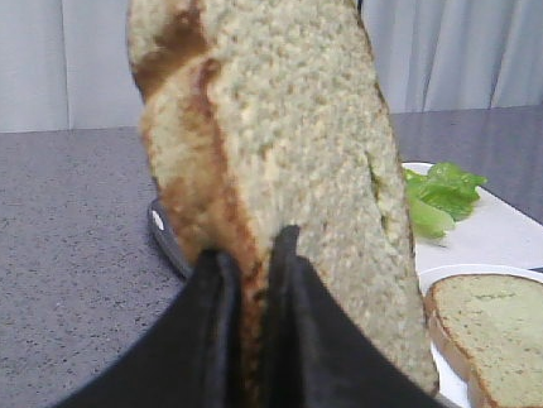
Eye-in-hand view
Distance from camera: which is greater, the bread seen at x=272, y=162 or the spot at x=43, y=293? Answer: the spot at x=43, y=293
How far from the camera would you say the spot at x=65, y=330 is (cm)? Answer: 42.4 centimetres
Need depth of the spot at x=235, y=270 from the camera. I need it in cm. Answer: 11.2 centimetres
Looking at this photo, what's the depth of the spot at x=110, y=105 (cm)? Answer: 80.7 centimetres
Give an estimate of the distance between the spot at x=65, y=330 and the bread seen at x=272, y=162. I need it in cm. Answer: 34.4 centimetres
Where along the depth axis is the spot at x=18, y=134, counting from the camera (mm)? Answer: 775 millimetres
